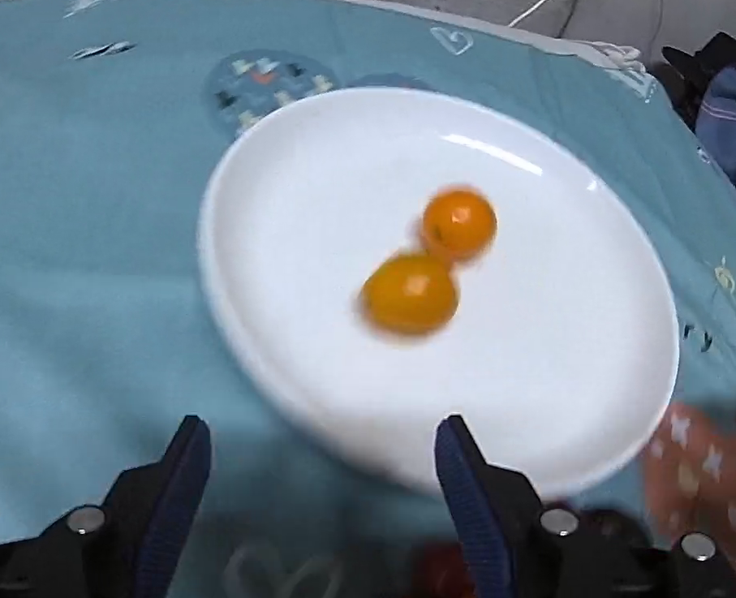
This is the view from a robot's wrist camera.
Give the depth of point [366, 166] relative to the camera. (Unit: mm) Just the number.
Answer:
284
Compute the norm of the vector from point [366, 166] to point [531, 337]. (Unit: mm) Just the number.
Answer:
134
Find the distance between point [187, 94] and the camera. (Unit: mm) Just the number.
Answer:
293
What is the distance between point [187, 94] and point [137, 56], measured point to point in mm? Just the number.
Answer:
73
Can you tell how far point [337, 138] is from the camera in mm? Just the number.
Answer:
283
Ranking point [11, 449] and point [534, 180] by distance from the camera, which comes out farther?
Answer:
point [534, 180]
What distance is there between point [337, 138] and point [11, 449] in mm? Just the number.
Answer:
236
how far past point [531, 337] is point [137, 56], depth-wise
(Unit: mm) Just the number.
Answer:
66
